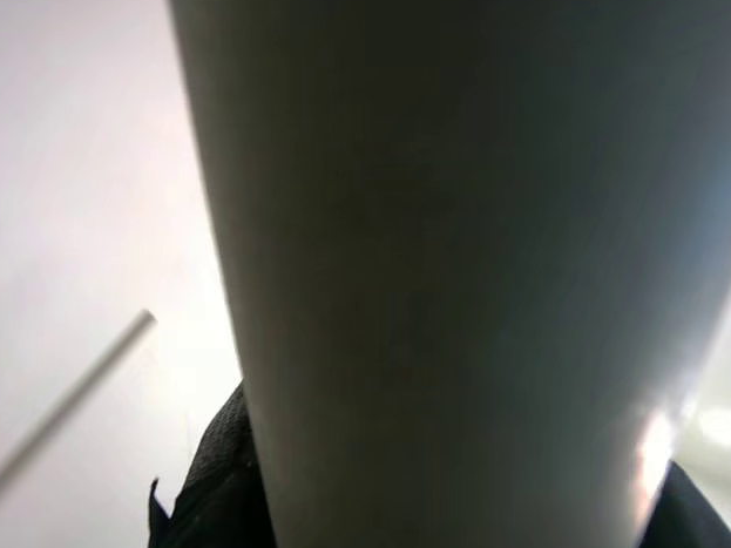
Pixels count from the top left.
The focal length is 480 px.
- Checking: how far is point <588, 499> from my camera right now (cm)?
= 6.3
- Depth reading at point <255, 244> (cm)?
= 5.2
- How far back from the lens is point <221, 450> (cm)?
= 7.0
- Find the depth of point <326, 322>. Use cm.
= 5.0
- Say the depth of point <393, 474>. Use cm.
= 5.5
